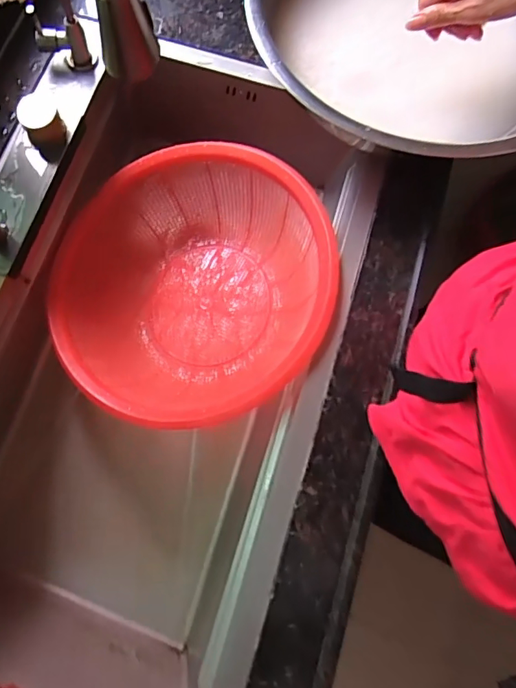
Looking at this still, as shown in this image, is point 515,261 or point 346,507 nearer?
point 515,261

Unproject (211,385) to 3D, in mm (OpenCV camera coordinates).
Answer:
(-66, 49, 638)

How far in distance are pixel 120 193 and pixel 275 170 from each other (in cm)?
22.4

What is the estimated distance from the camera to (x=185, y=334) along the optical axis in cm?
68.8

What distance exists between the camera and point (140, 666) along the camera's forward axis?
1.926 ft

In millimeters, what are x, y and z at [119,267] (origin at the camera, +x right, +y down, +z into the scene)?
(-208, -116, 681)

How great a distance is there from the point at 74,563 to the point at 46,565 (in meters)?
0.034

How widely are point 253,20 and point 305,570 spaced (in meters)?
0.553

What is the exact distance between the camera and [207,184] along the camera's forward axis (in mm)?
673

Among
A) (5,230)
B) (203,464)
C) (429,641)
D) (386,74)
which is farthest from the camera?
(429,641)

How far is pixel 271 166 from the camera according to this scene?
23.00 inches

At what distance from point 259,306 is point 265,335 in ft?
0.144

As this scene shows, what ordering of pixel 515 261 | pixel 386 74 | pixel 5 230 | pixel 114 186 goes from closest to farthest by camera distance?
pixel 515 261
pixel 5 230
pixel 386 74
pixel 114 186

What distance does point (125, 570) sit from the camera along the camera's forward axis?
656 millimetres

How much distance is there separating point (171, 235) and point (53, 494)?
40.3 centimetres

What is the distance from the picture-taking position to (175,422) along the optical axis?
0.527 m

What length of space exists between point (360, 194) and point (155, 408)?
342 millimetres

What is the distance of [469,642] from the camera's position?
4.439 ft

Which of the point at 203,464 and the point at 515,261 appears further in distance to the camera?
the point at 203,464

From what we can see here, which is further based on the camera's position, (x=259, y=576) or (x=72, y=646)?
(x=72, y=646)

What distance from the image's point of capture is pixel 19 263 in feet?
1.692

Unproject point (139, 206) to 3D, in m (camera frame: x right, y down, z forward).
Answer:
(-0.175, -0.203, 0.665)

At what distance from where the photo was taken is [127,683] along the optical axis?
553 mm
